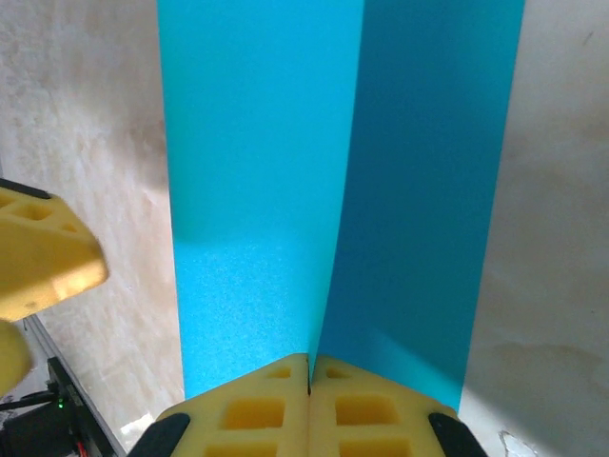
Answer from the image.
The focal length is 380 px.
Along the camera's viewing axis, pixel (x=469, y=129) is 0.08 metres out.
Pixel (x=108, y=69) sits 0.21 metres from the camera.
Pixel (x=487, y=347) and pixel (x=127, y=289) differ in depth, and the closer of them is pixel (x=487, y=347).
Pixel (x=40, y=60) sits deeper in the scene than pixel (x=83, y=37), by 0.07 metres.
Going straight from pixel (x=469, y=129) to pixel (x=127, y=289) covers 0.24 metres.
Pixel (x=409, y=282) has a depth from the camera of 0.09 metres.
